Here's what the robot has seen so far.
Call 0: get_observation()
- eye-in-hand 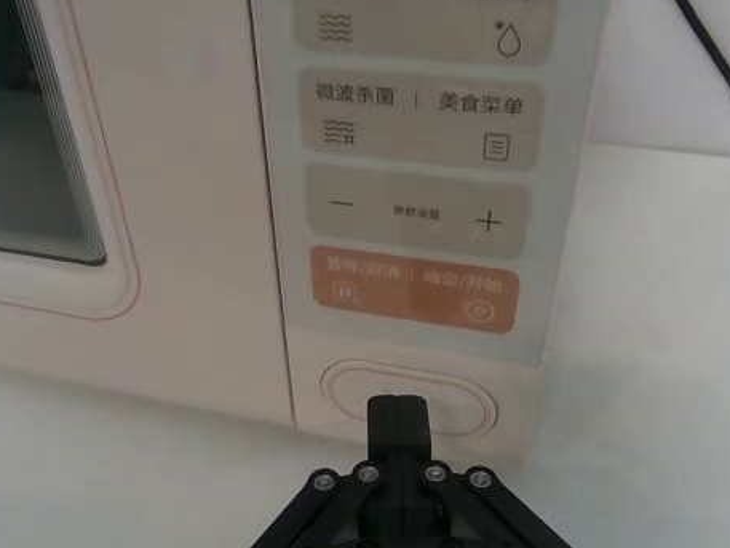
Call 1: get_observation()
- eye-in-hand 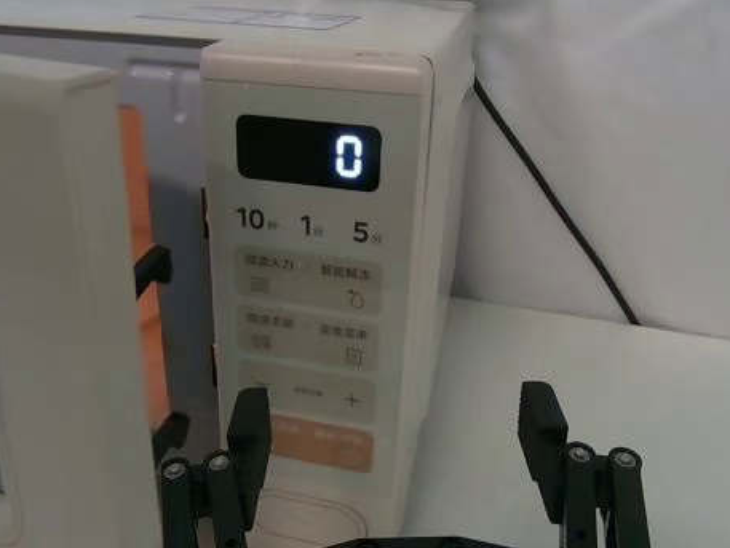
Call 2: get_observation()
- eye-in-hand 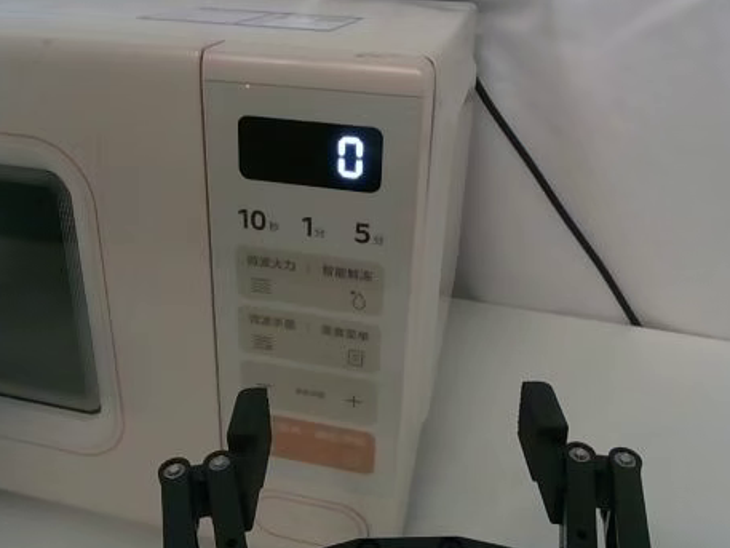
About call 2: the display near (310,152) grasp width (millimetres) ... 23
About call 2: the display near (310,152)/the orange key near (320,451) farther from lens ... orange key
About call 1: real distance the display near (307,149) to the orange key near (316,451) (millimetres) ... 134
